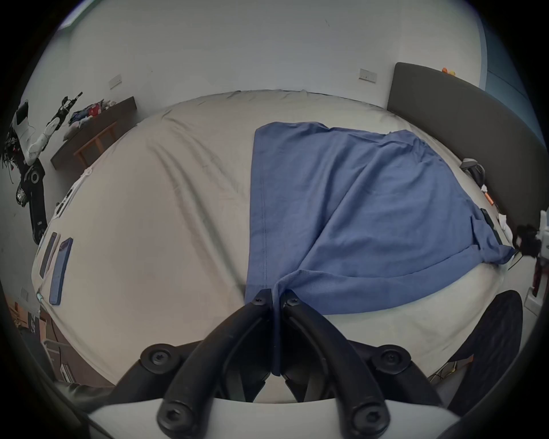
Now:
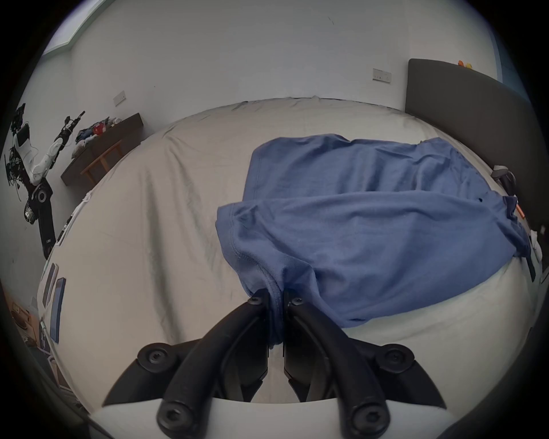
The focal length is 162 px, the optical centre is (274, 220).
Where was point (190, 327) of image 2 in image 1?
[221, 229]
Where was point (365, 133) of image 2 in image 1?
[343, 123]
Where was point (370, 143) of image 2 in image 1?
[345, 130]
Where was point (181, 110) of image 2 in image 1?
[176, 96]
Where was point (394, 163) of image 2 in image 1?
[362, 145]
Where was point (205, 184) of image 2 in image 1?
[219, 150]
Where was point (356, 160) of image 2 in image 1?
[332, 141]
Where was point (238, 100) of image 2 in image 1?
[232, 89]
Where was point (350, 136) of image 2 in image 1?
[330, 125]
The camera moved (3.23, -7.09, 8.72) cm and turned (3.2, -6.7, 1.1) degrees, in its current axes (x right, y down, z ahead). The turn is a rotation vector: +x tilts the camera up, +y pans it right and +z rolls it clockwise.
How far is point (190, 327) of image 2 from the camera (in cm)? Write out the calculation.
In image 1: (221, 229)
Lens distortion: too large to triangulate
Depth by eye ≈ 10.8 cm
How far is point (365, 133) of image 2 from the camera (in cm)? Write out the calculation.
In image 1: (343, 123)
Lens distortion: too large to triangulate
Depth by eye ≈ 37.2 cm
